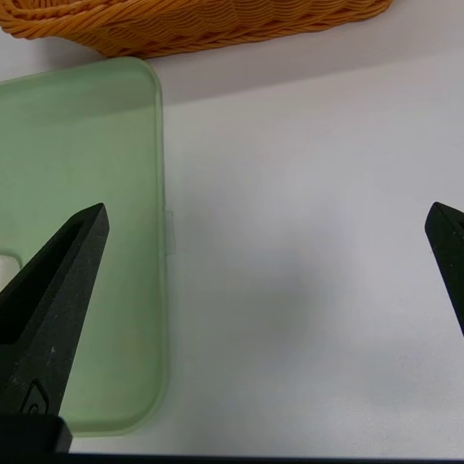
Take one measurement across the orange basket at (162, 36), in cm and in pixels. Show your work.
Real size: about 22.0 cm
Edges: (2, 29), (327, 29)
Apparent size = 327 - 2 = 325 px
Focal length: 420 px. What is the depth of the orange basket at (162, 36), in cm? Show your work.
Distance = focal length * real size / apparent size = 420 * 22.0 / 325 = 28.4 cm
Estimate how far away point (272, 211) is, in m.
0.279
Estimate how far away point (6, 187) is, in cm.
32.6
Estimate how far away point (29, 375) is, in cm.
7.2
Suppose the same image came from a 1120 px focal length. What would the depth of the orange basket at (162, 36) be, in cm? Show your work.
Distance = focal length * real size / apparent size = 1120 * 22.0 / 325 = 75.8 cm
